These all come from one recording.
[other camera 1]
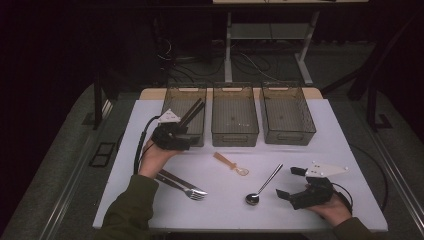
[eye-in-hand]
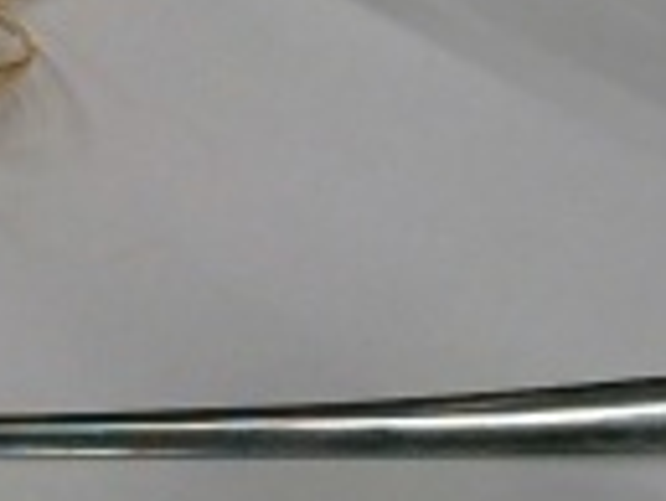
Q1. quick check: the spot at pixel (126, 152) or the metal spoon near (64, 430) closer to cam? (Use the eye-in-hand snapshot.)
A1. the metal spoon near (64, 430)

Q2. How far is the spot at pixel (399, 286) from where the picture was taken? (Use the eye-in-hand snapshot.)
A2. about 177 millimetres

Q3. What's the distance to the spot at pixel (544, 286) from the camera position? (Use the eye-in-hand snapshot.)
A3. about 178 millimetres

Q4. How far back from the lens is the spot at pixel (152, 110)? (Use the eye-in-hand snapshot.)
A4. about 203 millimetres

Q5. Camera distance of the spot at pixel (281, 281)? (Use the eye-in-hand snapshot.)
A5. about 176 millimetres

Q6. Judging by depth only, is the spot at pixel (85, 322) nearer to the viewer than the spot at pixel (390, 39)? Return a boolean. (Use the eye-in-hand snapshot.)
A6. true

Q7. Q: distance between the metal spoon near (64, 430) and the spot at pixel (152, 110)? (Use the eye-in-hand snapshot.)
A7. about 71 millimetres

